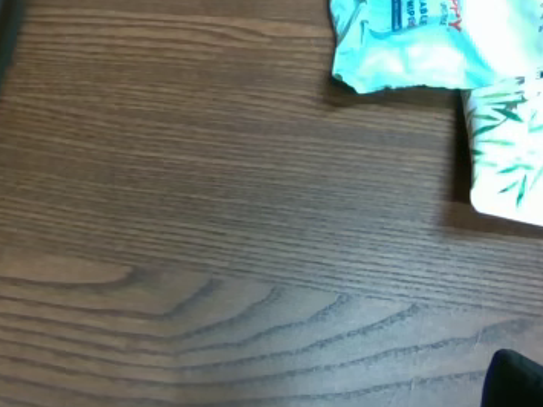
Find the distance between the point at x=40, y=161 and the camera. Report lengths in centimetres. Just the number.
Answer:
26.1
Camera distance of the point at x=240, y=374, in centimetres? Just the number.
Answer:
22.2
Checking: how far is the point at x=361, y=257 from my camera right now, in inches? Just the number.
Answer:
9.6
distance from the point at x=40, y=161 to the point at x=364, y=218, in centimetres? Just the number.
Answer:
17.5
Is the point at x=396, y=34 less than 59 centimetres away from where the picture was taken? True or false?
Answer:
True
